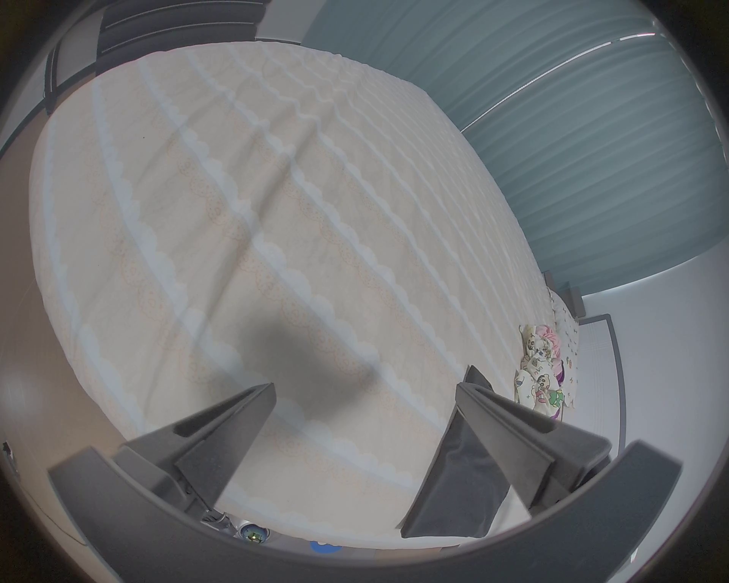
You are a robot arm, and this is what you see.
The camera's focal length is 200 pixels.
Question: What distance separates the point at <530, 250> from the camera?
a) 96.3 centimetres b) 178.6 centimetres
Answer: a) 96.3 centimetres

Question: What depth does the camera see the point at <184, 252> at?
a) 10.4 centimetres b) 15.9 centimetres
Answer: a) 10.4 centimetres

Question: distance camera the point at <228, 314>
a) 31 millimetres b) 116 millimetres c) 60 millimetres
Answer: b) 116 millimetres

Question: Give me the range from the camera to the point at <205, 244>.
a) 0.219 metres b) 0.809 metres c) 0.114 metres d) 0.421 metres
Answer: c) 0.114 metres

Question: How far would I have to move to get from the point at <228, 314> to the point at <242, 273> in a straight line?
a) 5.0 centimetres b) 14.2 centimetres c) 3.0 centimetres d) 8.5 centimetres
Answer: c) 3.0 centimetres

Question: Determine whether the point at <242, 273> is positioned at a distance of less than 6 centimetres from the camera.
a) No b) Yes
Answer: a) No

